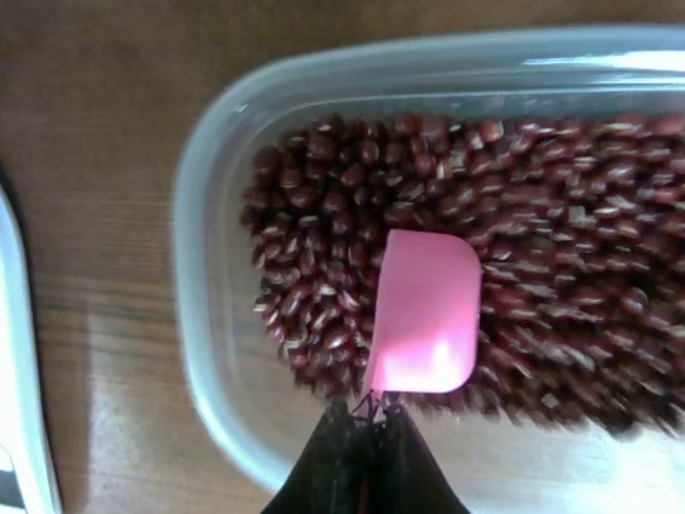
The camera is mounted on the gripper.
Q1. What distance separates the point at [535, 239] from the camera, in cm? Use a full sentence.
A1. Looking through the camera, the point at [535, 239] is about 13 cm away.

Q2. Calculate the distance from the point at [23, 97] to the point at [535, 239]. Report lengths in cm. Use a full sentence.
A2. The distance from the point at [23, 97] to the point at [535, 239] is 23 cm.

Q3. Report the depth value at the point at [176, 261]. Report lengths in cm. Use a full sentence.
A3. From where the picture was taken, the point at [176, 261] is about 21 cm away.

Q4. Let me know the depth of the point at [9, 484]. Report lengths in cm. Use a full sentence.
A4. The camera is separated from the point at [9, 484] by 24 cm.

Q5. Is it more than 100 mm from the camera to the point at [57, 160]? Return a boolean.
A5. True

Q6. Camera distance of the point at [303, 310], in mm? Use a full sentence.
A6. The estimated depth of the point at [303, 310] from the camera is 145 mm.

